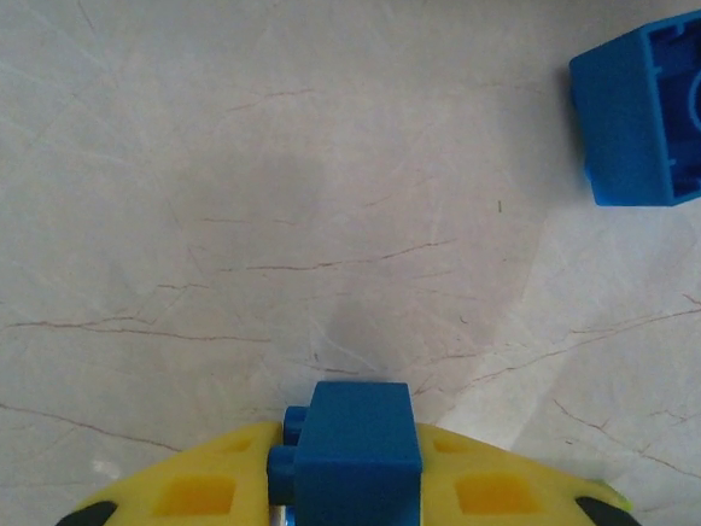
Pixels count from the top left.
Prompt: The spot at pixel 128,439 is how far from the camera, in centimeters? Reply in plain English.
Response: From where the picture was taken, the spot at pixel 128,439 is about 9.4 centimeters away.

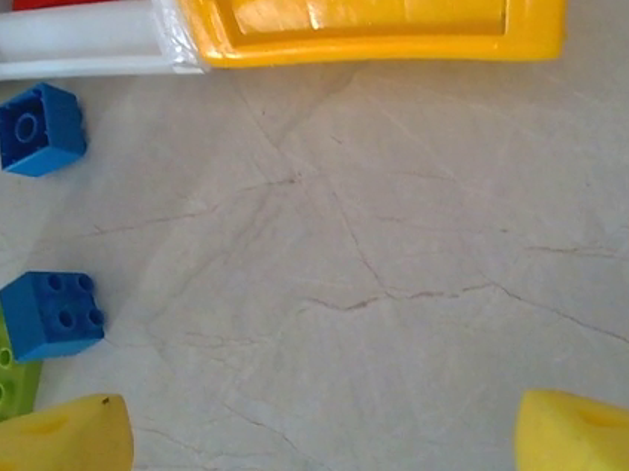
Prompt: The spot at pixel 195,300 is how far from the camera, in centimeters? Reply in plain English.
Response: From where the picture was taken, the spot at pixel 195,300 is about 23.7 centimeters away.

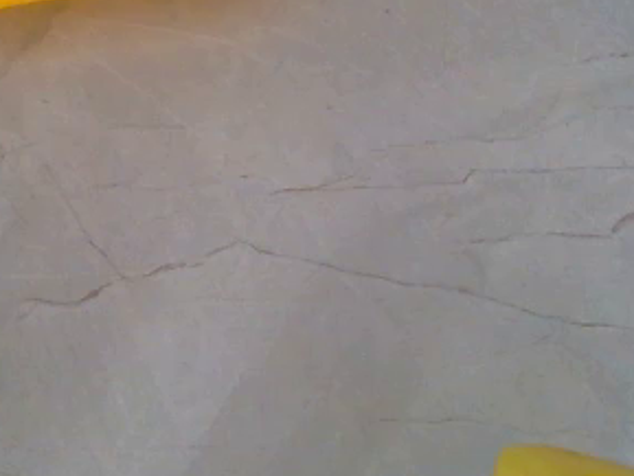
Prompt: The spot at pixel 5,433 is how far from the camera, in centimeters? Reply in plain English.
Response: From where the picture was taken, the spot at pixel 5,433 is about 24.2 centimeters away.

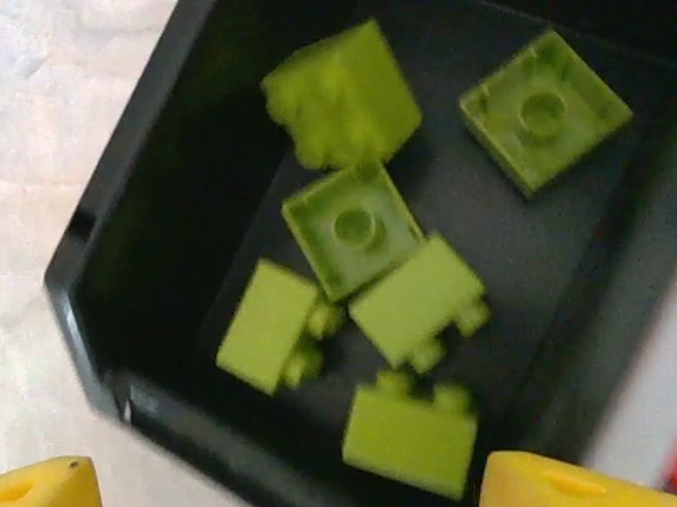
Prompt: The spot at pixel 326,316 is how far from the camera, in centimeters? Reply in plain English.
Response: From where the picture was taken, the spot at pixel 326,316 is about 18.6 centimeters away.

